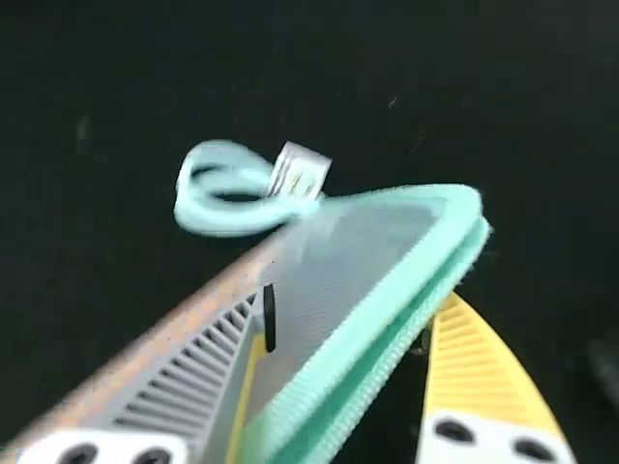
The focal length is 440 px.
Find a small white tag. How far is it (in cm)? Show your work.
Pixel: (300, 173)
Endpoints: (274, 167), (322, 185)
Size in pixels = √((322 − 274)² + (185 − 167)²) = 51 px
True size ≈ 3.3 cm
Depth = focal length × true size / size in pixels = 440 × 3.3 / 51 = 28.5 cm
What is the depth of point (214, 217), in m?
0.258
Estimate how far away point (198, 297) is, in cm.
24.0
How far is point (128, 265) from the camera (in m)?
0.242
